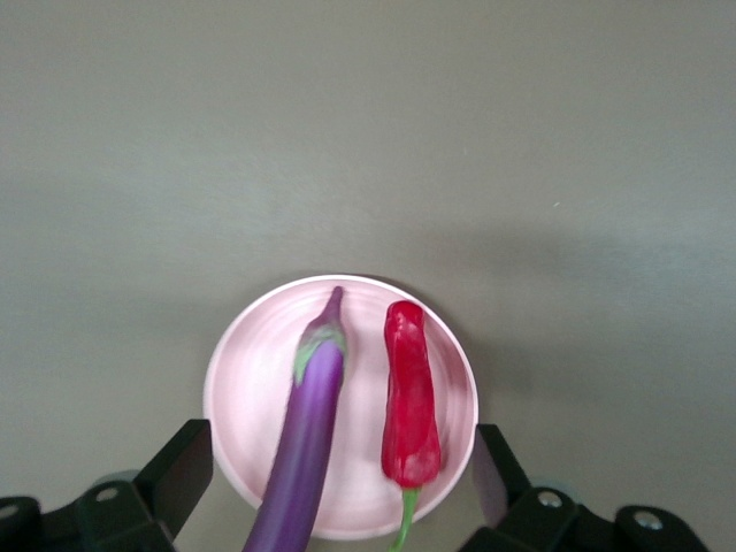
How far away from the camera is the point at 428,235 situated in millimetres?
327

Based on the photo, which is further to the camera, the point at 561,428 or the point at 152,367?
the point at 152,367

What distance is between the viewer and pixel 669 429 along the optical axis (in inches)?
12.86

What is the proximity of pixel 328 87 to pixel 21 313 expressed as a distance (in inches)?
11.99

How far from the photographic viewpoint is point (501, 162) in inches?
12.51

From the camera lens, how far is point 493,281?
0.33 metres

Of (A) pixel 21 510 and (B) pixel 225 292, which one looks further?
(B) pixel 225 292

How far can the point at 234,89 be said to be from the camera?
328 mm

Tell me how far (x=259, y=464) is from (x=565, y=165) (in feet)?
1.04

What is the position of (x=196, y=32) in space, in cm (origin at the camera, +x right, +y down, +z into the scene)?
(-13.0, -18.3, 32.6)

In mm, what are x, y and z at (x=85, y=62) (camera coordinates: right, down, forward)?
(-217, -165, 334)

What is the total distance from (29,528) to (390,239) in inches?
10.34

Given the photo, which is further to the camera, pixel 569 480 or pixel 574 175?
pixel 569 480

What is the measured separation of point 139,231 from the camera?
0.34 m

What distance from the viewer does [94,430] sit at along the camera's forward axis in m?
0.36

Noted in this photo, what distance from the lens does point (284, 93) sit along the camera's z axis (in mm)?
325

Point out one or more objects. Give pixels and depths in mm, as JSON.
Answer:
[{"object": "purple eggplant", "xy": [311, 437], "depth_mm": 296}, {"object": "red chili pepper", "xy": [412, 396], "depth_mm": 299}, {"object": "pale pink plate", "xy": [247, 391], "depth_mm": 343}]

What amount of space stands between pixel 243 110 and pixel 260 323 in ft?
0.52
